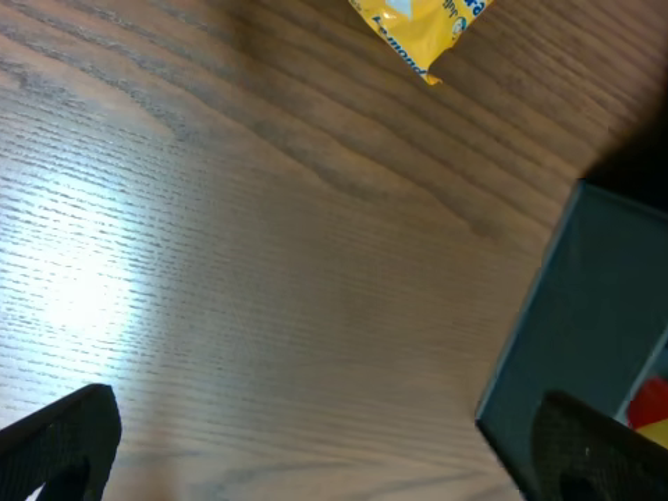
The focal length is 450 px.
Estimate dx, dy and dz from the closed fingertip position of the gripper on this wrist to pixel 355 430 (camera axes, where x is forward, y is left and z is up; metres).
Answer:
(0.205, -0.018, -0.086)

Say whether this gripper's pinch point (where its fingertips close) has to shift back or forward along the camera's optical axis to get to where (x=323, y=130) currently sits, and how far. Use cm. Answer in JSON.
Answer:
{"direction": "forward", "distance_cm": 11.3}

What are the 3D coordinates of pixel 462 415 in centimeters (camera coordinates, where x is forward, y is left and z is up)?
(32.1, -9.1, -11.7)

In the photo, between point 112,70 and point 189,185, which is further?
point 189,185

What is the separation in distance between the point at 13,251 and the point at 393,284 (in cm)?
18.7

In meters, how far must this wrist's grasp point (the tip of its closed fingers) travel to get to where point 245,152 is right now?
0.139

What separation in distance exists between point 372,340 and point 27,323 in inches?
7.14

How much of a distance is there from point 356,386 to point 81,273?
17.0 centimetres

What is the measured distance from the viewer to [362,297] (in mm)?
255

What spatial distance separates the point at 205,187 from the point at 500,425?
0.239m

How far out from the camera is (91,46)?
0.171 meters

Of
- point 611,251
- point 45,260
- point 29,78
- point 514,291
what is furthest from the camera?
point 514,291

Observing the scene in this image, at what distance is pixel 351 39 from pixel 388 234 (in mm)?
97

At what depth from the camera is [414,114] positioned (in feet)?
0.710

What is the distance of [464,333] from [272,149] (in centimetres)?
16.8

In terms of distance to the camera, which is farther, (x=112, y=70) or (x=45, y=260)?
(x=45, y=260)

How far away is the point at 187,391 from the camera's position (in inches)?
9.96

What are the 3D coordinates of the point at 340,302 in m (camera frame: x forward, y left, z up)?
(0.253, -0.003, -0.029)

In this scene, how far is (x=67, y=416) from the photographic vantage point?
7.7 cm

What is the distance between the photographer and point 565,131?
0.241m

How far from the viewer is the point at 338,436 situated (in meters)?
0.298

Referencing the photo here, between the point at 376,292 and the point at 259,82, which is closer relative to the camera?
the point at 259,82

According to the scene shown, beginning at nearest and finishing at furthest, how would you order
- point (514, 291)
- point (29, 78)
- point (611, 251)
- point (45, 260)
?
point (29, 78) < point (45, 260) < point (611, 251) < point (514, 291)

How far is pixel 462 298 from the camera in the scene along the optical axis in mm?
274

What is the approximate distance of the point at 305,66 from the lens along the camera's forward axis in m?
0.194

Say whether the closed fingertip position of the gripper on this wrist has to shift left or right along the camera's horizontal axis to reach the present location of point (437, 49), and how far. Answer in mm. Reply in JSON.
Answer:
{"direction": "right", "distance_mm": 46}

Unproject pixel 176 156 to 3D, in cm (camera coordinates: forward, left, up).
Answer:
(19.7, 7.0, 4.1)
